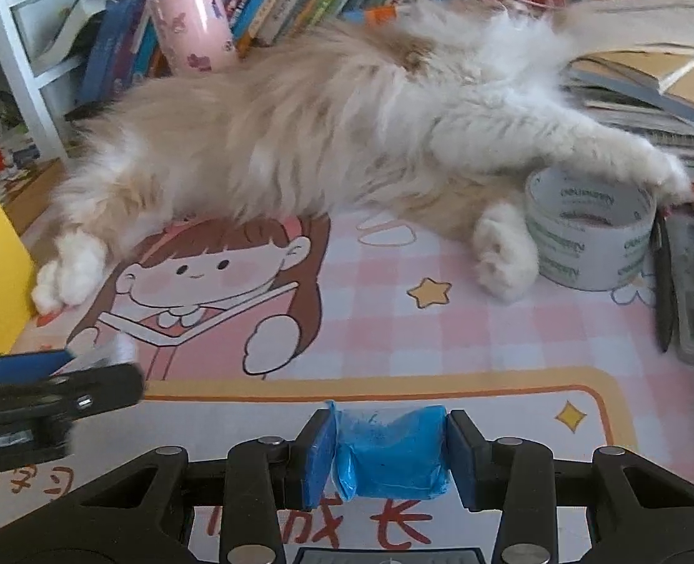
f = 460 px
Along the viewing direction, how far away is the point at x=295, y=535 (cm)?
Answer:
17.1 centimetres
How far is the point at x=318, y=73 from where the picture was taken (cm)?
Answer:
31.9 centimetres
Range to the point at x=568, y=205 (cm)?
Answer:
26.7 centimetres
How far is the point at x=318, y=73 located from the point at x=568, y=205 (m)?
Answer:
0.198 metres
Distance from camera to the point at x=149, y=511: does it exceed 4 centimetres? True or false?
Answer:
true
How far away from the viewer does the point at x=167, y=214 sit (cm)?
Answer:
38.0 centimetres
